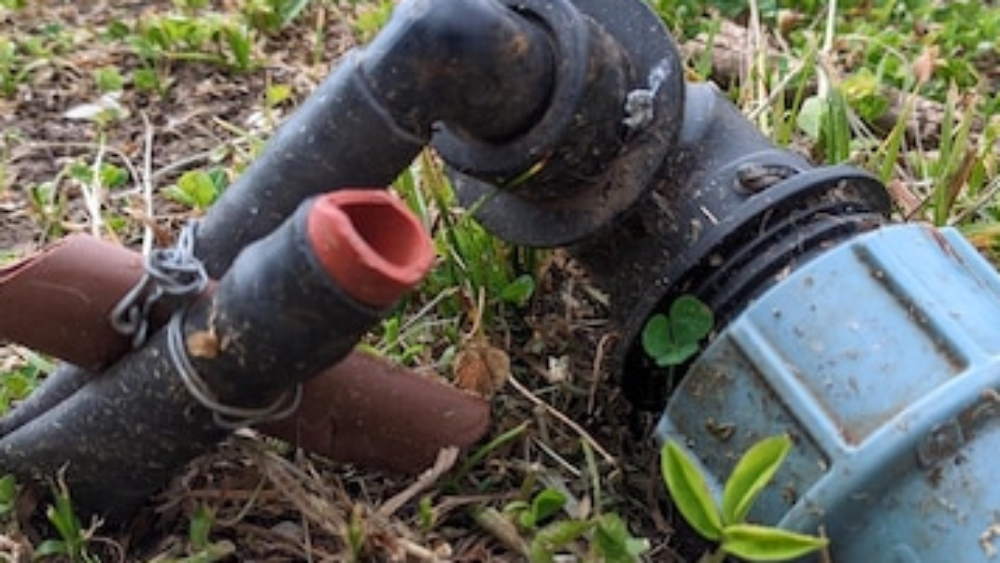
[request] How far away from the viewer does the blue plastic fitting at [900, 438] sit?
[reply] 26 cm.
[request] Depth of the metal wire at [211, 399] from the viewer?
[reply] 26 cm or so.
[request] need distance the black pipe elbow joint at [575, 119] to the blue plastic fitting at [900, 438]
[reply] approx 6 cm
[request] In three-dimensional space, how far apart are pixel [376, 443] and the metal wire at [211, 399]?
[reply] I get 3 cm.
